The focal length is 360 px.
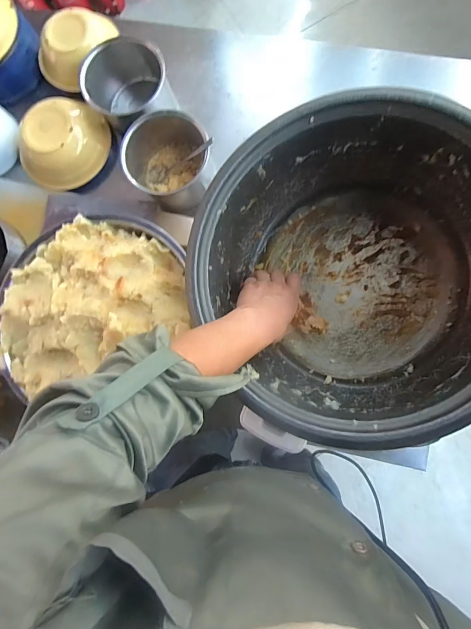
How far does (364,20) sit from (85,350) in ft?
6.472

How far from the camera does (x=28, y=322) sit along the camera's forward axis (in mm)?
579

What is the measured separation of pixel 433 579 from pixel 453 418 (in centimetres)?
114.3

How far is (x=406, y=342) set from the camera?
529mm

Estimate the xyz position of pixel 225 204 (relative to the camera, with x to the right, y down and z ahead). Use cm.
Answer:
(-1.1, -15.2, 49.7)

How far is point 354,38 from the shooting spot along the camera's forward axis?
1674mm

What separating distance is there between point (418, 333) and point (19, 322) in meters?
0.610

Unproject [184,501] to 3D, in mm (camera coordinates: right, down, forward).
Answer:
(-44, 169, 333)

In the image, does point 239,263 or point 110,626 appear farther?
point 239,263

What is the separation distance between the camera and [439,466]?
1.396 meters

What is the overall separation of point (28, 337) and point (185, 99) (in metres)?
0.563

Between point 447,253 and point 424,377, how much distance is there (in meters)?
0.189

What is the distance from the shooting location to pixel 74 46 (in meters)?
0.713

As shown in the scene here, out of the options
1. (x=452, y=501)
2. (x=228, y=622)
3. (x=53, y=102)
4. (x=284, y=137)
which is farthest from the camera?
(x=452, y=501)

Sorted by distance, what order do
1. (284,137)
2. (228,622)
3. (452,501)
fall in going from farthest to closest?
(452,501) > (284,137) > (228,622)

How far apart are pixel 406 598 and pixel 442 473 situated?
1.420 metres

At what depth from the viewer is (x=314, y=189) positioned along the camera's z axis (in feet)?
1.931

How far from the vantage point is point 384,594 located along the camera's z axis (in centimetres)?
23.8

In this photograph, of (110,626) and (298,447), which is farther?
(298,447)

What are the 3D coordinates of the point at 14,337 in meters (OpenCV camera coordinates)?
(-0.339, 0.034, 0.587)

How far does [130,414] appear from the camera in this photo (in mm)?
274

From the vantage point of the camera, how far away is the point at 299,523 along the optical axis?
301mm

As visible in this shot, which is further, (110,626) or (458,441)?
(458,441)
